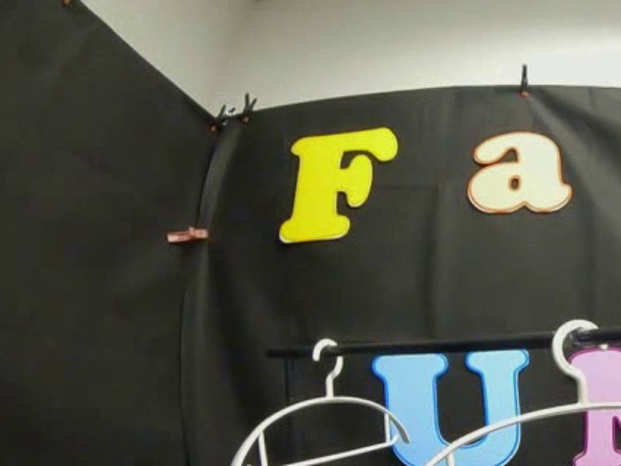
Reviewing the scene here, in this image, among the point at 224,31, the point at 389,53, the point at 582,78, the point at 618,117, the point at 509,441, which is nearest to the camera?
the point at 509,441

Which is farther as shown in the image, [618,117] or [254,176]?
[254,176]

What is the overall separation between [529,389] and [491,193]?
0.515 meters

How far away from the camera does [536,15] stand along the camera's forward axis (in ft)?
5.773

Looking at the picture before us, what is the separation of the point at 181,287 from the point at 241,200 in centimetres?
30.0

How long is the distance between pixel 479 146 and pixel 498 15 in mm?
1235

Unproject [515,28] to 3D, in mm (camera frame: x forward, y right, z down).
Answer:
(1771, 758, -1063)

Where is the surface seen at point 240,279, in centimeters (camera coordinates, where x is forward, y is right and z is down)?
(120.7, -18.7, 12.4)

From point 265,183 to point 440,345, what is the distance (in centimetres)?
88.1

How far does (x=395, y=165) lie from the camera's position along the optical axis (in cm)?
115.3

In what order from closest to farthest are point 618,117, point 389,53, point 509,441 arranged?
1. point 509,441
2. point 618,117
3. point 389,53

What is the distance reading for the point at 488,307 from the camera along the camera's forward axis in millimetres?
928

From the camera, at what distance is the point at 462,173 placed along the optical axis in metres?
1.073

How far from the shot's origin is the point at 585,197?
0.917m

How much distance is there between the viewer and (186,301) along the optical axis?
1.206 m

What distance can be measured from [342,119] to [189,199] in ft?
1.601

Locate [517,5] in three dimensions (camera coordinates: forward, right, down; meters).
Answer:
(1.833, 0.786, -1.258)

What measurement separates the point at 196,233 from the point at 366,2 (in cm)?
173.8

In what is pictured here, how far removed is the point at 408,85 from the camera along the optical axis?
1.298 metres

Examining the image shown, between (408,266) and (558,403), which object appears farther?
(408,266)

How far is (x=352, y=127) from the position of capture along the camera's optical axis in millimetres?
1263

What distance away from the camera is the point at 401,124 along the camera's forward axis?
1.206 meters

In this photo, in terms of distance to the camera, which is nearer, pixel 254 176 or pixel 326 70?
pixel 254 176
